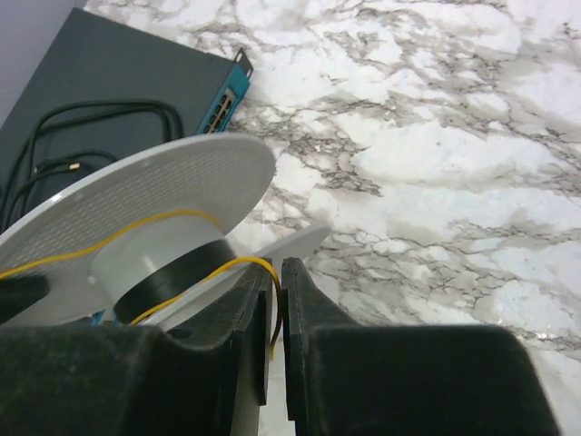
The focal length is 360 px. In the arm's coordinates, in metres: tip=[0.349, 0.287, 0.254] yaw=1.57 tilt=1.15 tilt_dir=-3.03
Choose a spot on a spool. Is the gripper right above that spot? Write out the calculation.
Spool: at (135, 208)
Where the gripper would land: (342, 296)
Offset right in the image ≈ -0.077 m
Offset up in the image ≈ 0.033 m
Image right, in the arm's axes = (cos(yaw), sin(yaw)) = (cos(1.57), sin(1.57)) = (0.001, 1.000)
Image up, in the arm's axes = (-sin(yaw), cos(yaw)) = (-1.000, 0.001)
Move = offset right × image right + offset up × image up = -0.077 × (0.001, 1.000) + 0.033 × (-1.000, 0.001) = (-0.033, -0.077) m
New position = tip + move = (0.349, 0.287) + (-0.033, -0.077) = (0.316, 0.210) m
Length of the move = √((-0.033)² + (-0.077)²) = 0.084 m
Lined up (within 0.02 m)? 0.084 ≥ 0.02, so no
